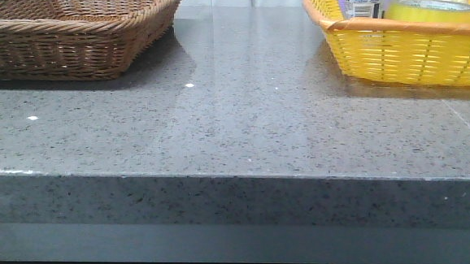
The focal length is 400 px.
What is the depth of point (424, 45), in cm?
34.0
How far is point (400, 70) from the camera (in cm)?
36.3
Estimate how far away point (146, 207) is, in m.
0.26
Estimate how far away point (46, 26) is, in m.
0.35
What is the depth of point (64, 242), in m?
0.30
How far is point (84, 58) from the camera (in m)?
0.38
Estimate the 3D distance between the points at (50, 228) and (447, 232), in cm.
29.0
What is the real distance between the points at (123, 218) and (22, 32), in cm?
20.1
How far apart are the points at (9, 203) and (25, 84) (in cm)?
17.8
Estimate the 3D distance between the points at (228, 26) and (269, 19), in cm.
8.8
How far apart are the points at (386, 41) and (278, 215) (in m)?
0.18
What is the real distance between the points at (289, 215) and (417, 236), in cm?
10.2
